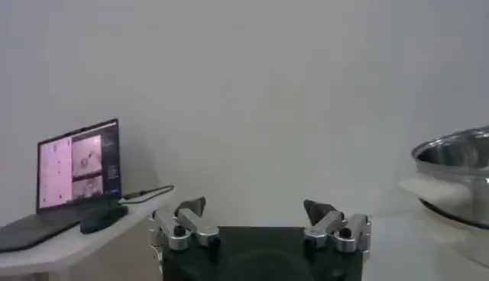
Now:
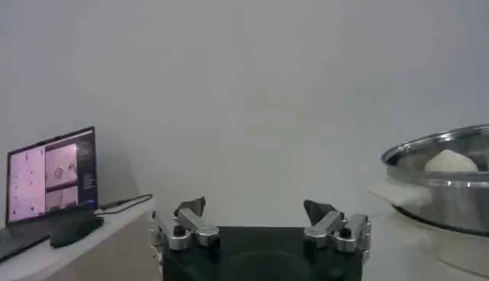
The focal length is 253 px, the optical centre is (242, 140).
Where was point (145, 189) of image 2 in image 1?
[167, 181]
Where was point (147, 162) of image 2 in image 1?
[167, 154]
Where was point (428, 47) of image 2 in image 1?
[463, 38]
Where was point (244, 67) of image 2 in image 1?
[265, 60]
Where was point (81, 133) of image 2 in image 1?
[105, 125]
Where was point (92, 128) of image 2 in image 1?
[116, 120]
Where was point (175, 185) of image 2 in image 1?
[195, 178]
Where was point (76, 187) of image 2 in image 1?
[100, 177]
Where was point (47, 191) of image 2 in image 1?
[74, 180]
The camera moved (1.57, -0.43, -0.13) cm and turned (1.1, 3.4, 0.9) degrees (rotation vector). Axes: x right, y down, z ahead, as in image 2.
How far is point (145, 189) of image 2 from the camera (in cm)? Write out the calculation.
Same point in image 1: (167, 181)
Lens distortion: small
Without the rotation = (167, 181) rotated by (-1.1, -3.4, -0.9) degrees = (151, 188)
Disparity in x = 151 − 145 = 6 px, too small to triangulate
Depth ≈ 84.0 cm
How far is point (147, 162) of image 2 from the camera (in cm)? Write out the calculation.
Same point in image 1: (167, 154)
Lens distortion: small
Without the rotation = (167, 154) rotated by (-1.1, -3.4, -0.9) degrees = (151, 161)
Disparity in x = 151 − 147 = 4 px, too small to triangulate
Depth ≈ 83.1 cm
